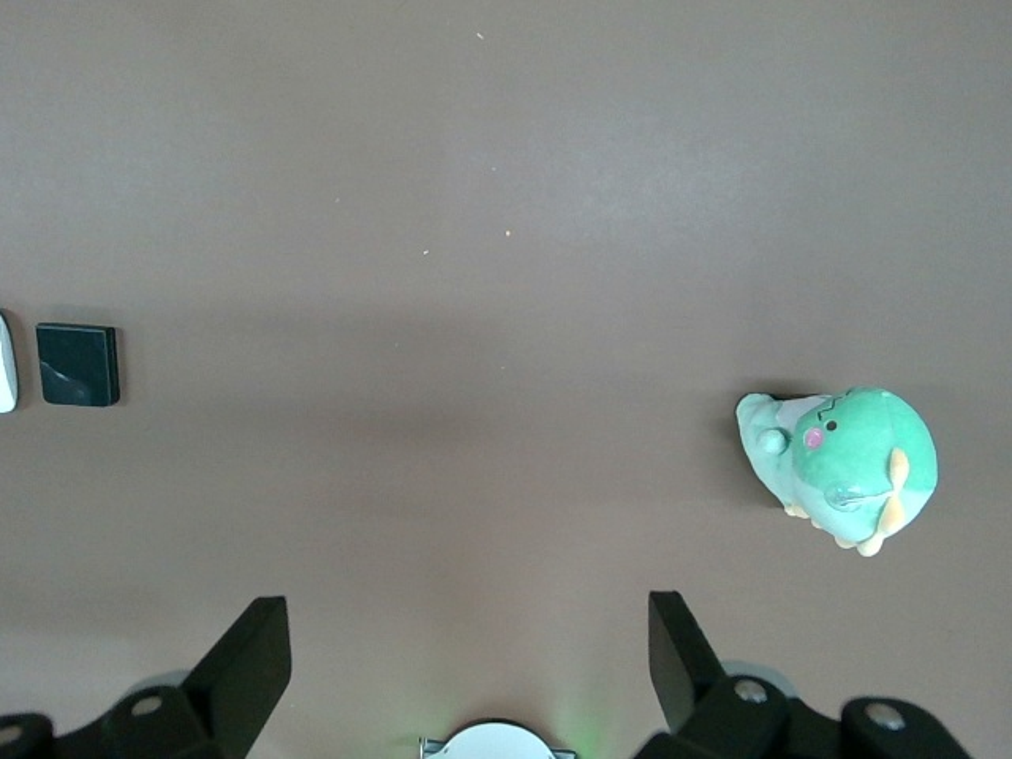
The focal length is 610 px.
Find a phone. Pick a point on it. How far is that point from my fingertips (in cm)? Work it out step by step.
Where the fingertips would meet: at (469, 604), depth ~ 16.4 cm
Phone: at (78, 364), depth ~ 62.2 cm
Ahead = object depth - fingertip depth = 62.2 - 16.4 = 45.8 cm
Right of the fingertips ~ -43.2 cm
Down from the fingertips ~ -7.8 cm
Total distance = sqrt(ahead**2 + right**2 + down**2) = sqrt(45.8**2 + (-43.2)**2 + (-7.8)**2) = 63.4 cm
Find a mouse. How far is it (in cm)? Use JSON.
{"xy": [5, 385], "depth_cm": 63.2}
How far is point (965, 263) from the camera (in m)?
0.587
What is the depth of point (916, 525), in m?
0.652
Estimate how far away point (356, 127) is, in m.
0.579
